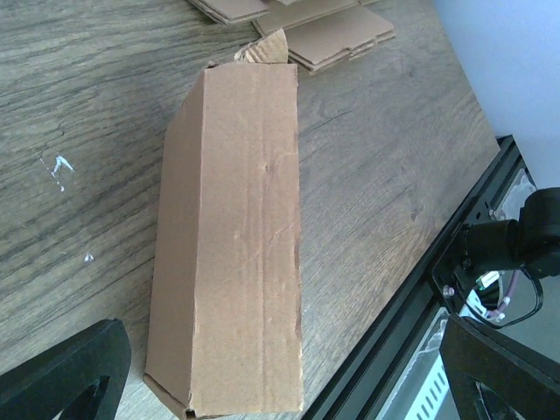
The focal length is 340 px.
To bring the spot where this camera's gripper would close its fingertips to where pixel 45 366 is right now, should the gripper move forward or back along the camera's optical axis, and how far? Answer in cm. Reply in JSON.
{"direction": "back", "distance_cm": 3.0}

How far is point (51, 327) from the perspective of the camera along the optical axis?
20.1cm

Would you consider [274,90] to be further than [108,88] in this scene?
No

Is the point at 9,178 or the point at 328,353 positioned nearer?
the point at 9,178

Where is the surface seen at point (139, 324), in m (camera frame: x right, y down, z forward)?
(-0.096, 0.074, 0.227)

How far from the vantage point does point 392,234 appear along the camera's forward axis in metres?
0.393

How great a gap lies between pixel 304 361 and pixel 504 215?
0.447m

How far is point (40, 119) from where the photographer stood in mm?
218

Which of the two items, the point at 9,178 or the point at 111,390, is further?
the point at 9,178

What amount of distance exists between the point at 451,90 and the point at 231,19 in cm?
41.2

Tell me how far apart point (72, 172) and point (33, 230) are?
4.3cm

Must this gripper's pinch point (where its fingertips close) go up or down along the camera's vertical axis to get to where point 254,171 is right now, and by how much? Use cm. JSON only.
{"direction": "up", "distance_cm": 5.6}

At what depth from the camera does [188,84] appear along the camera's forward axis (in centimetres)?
28.3

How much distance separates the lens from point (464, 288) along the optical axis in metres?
0.427

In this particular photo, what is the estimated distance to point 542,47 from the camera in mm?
549

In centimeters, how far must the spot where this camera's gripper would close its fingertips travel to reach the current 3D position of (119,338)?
4.5

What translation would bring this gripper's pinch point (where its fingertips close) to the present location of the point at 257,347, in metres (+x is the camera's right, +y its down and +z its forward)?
(-0.013, 0.028, 0.064)

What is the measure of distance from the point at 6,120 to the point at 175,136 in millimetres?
100

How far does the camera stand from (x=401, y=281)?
1.269ft

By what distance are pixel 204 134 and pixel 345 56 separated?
0.755 feet

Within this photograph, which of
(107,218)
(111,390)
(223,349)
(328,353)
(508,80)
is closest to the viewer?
(111,390)

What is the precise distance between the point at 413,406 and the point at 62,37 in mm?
450

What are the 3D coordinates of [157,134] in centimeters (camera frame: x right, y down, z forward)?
(-9.6, -6.0, 26.0)

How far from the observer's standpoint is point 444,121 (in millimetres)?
512

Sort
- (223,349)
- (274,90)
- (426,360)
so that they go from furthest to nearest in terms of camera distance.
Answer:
(426,360) → (274,90) → (223,349)

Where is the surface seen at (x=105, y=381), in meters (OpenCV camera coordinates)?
(-0.044, 0.041, 0.083)

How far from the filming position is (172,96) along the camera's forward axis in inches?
10.76
